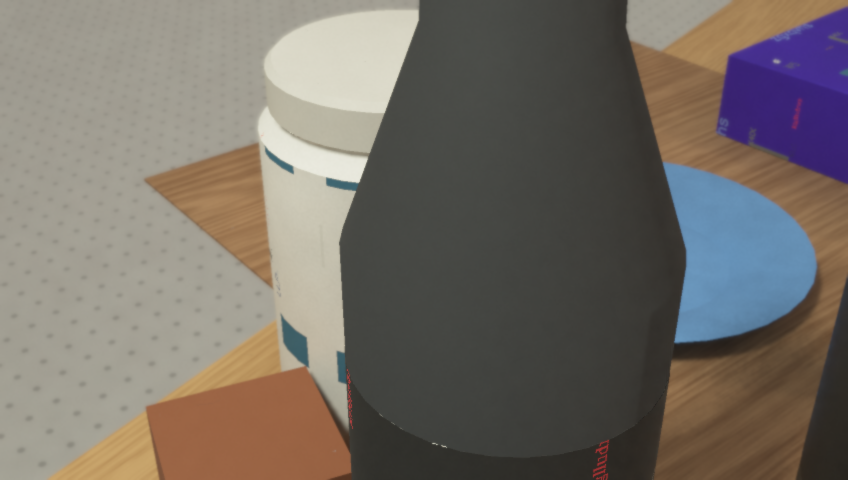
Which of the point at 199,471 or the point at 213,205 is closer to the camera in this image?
the point at 199,471

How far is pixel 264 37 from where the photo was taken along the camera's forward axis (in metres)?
2.552

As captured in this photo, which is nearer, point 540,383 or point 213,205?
point 540,383

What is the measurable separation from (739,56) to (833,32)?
0.067 m

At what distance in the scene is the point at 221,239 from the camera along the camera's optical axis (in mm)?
440

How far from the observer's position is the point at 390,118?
0.161 metres

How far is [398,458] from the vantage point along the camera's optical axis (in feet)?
0.573

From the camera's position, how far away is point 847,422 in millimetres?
235

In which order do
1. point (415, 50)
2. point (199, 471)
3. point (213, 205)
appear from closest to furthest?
point (415, 50), point (199, 471), point (213, 205)

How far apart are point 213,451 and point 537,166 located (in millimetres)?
152

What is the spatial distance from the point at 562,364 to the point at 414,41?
0.054 metres

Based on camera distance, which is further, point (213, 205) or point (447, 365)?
point (213, 205)

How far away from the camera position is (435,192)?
152 mm

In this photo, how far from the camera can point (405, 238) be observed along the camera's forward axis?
0.513 ft

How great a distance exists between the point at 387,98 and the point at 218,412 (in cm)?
9.8

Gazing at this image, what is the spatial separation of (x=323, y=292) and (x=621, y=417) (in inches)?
5.02

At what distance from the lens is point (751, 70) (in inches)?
19.61

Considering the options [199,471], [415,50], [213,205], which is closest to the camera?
[415,50]

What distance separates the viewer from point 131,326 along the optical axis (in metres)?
1.514

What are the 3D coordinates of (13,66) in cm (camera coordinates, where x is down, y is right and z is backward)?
(-40.7, -96.4, -239.3)

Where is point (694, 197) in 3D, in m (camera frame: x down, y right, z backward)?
(-0.019, 0.119, -0.448)

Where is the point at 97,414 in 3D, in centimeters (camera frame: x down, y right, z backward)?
(23.1, -43.1, -134.7)

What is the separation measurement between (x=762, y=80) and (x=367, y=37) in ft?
0.906
